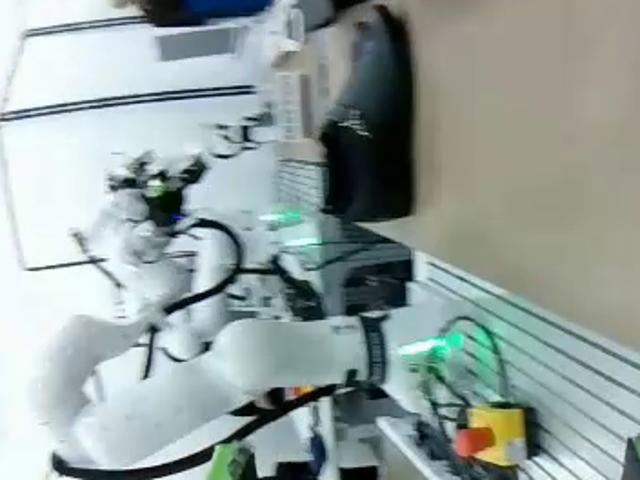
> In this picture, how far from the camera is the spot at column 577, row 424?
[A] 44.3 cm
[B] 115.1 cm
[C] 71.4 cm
C
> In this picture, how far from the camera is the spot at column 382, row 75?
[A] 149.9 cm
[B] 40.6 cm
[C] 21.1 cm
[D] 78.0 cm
D
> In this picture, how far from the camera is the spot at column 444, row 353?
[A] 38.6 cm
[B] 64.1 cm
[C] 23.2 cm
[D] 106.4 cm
D
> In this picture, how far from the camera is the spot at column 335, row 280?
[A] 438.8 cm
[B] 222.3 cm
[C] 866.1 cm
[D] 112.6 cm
B
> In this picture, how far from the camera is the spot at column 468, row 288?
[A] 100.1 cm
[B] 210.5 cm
A
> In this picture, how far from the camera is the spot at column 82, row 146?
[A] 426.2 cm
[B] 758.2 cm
A
